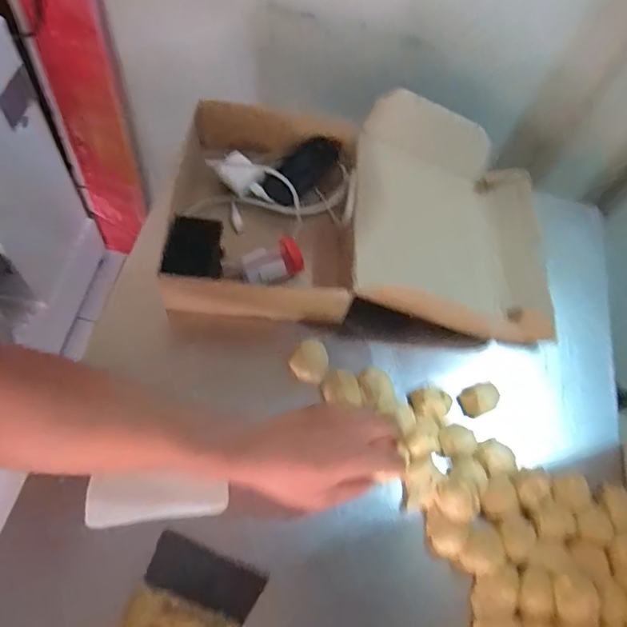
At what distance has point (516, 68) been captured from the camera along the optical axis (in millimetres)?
926

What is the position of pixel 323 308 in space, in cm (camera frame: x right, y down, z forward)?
(1.1, -0.6, 55.3)

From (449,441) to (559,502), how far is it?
0.127 meters

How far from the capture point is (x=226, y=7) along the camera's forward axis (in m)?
1.127

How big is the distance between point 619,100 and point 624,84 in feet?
0.086

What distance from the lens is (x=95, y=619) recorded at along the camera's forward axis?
0.476 metres

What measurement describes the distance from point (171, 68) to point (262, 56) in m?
0.254

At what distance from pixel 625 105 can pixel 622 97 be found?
0.016m

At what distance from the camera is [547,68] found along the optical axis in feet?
2.978

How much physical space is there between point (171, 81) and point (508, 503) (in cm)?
133.3

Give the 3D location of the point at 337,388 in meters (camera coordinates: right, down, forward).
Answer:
(0.026, 0.081, 0.545)

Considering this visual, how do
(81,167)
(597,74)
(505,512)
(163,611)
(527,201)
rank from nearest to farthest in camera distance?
(163,611), (505,512), (527,201), (597,74), (81,167)

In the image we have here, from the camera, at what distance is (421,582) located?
518 mm

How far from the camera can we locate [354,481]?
45.1 centimetres

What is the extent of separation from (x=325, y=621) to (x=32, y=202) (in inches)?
36.97

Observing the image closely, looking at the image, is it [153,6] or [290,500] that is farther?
[153,6]

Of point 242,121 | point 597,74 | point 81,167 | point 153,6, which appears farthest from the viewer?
point 81,167

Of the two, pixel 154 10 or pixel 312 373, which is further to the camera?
pixel 154 10

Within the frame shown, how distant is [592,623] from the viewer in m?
0.443

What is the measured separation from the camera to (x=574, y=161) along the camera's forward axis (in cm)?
97.0

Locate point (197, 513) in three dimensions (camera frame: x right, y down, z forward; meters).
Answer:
(-0.112, 0.192, 0.481)

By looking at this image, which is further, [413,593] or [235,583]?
[413,593]

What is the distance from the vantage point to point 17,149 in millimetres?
944
